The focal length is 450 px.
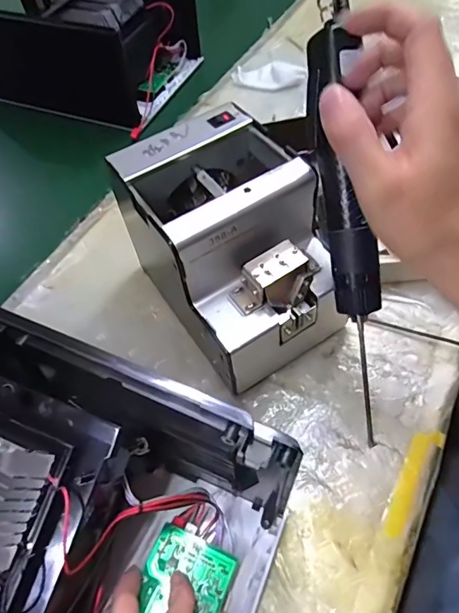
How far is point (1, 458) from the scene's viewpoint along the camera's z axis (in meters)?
0.257

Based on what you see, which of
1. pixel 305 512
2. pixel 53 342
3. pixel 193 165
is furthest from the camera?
pixel 193 165

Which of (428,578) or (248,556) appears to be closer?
(248,556)

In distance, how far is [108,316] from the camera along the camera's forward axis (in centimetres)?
44.0

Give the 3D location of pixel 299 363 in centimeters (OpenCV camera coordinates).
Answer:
(6.3, 5.1, 40.3)

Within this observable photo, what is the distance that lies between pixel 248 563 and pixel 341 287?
8.02 inches

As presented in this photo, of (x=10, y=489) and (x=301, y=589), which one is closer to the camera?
(x=10, y=489)

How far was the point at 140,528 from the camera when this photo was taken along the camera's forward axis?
324 millimetres

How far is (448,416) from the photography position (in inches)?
14.49

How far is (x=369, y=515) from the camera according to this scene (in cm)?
32.7

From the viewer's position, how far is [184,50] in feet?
2.308

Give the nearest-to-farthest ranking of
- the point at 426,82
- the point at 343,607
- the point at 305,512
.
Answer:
the point at 426,82 < the point at 343,607 < the point at 305,512

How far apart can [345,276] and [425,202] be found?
103mm

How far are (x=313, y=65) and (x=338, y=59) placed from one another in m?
0.019

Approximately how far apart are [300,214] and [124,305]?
19.5cm

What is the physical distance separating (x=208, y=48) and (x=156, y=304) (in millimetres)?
1533

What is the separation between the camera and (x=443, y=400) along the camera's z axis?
0.372m

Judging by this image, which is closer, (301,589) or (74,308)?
(301,589)

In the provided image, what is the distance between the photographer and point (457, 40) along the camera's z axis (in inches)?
27.37

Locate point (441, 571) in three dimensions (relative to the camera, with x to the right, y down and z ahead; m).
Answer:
(0.214, 0.268, 0.456)

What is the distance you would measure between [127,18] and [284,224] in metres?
0.445

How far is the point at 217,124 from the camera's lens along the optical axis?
0.372 metres

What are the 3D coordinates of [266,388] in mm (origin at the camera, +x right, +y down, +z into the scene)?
(32, 71, 393)
